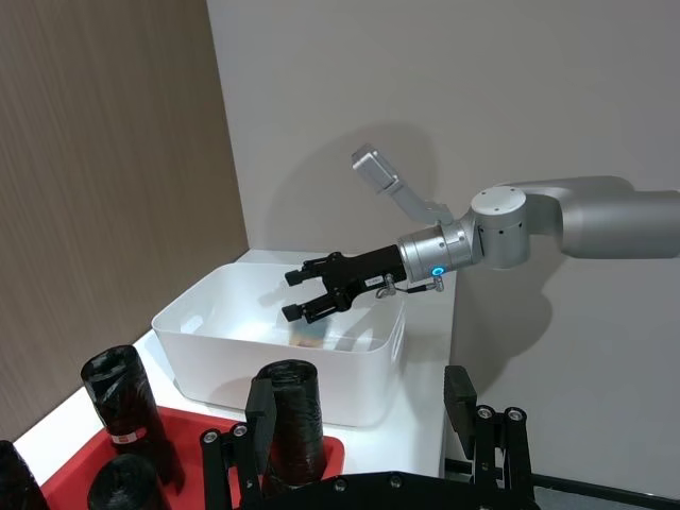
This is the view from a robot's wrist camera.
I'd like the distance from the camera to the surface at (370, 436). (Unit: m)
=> 0.471
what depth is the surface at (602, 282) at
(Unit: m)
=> 0.862
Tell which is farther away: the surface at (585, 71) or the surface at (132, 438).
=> surface at (585, 71)
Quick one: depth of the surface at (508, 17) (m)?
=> 0.700
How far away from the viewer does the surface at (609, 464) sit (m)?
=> 1.033
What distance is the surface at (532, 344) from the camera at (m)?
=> 0.962
